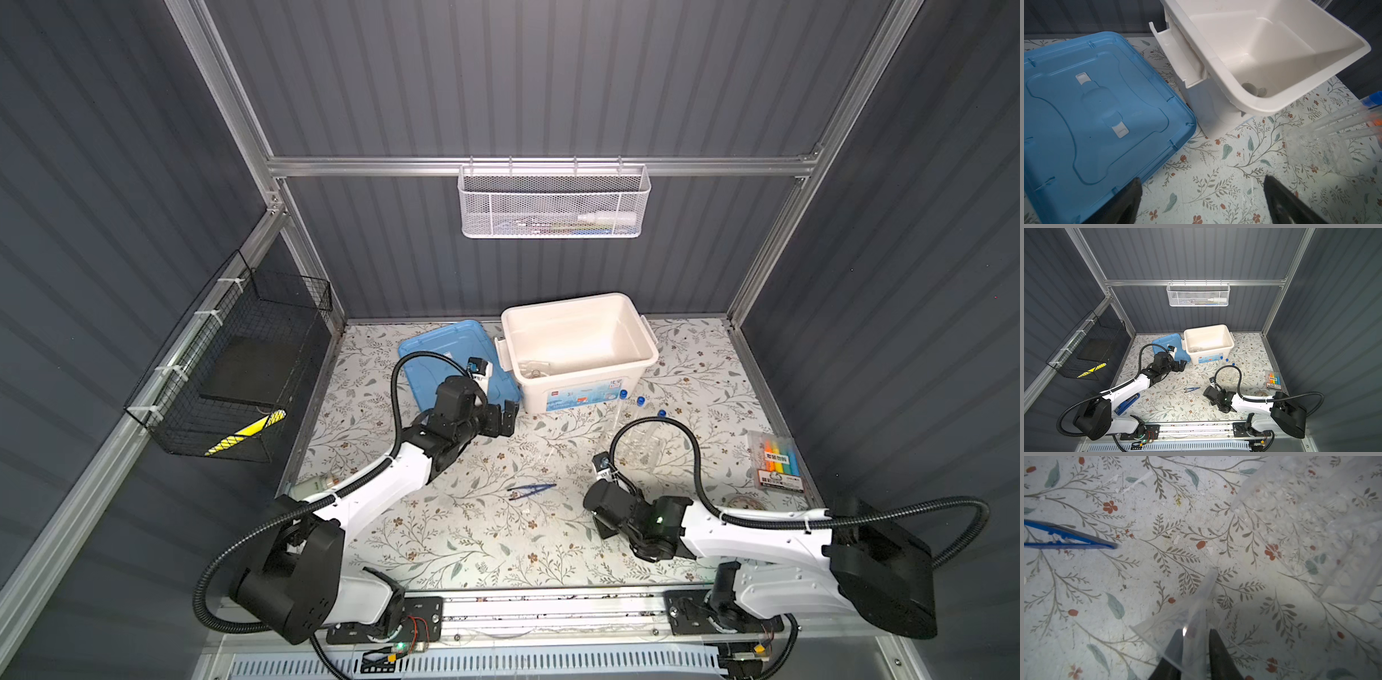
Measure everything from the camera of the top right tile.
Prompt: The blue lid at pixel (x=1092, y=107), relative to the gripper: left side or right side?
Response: Left for the blue lid at pixel (x=1092, y=107).

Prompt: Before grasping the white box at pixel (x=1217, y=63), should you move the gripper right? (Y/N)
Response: Y

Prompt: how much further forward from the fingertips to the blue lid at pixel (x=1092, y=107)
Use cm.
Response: It's 15.7 centimeters.

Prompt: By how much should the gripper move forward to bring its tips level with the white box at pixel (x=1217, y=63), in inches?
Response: I'd say 2.4 inches.

